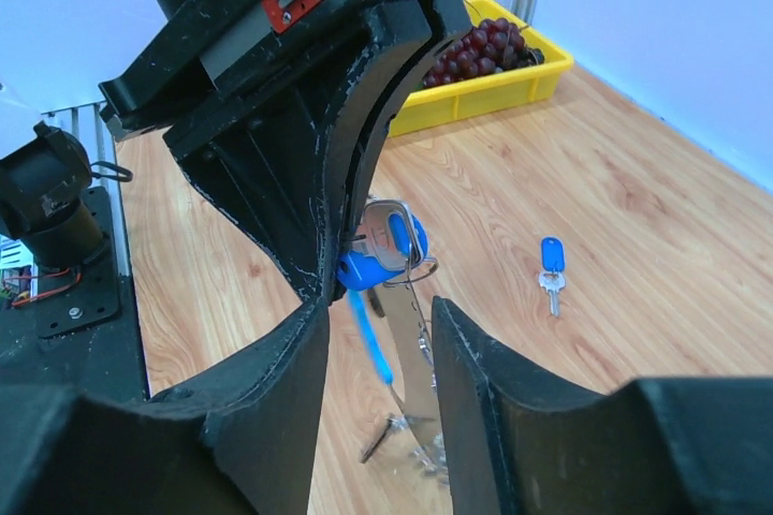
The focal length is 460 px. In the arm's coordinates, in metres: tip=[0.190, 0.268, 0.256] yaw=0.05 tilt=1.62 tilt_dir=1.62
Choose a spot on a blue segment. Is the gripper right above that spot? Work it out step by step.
Blue segment: at (361, 273)
Where the gripper would land: (371, 510)
Offset right in the image ≈ -0.003 m
Offset up in the image ≈ 0.022 m
Image right, in the arm's axes = (cos(yaw), sin(yaw)) = (cos(0.05), sin(0.05)) = (0.999, 0.050)
Image up, in the arm's axes = (-sin(yaw), cos(yaw)) = (-0.050, 0.999)
Move = offset right × image right + offset up × image up = -0.003 × (0.999, 0.050) + 0.022 × (-0.050, 0.999) = (-0.004, 0.022) m
New position = tip + move = (0.190, 0.268) + (-0.004, 0.022) = (0.186, 0.290) m
Length of the move = √((-0.004)² + 0.022²) = 0.022 m
Lined up (within 0.02 m)? 0.022 ≥ 0.02, so no
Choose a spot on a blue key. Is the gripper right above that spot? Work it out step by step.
Blue key: at (551, 247)
Where the gripper would land: (371, 510)
Offset right in the image ≈ 0.185 m
Offset up in the image ≈ 0.248 m
Image right, in the arm's axes = (cos(yaw), sin(yaw)) = (cos(0.05), sin(0.05)) = (0.999, 0.050)
Image up, in the arm's axes = (-sin(yaw), cos(yaw)) = (-0.050, 0.999)
Move = offset right × image right + offset up × image up = 0.185 × (0.999, 0.050) + 0.248 × (-0.050, 0.999) = (0.172, 0.257) m
New position = tip + move = (0.190, 0.268) + (0.172, 0.257) = (0.362, 0.525) m
Length of the move = √(0.172² + 0.257²) = 0.309 m
Lined up (within 0.02 m)? 0.309 ≥ 0.02, so no
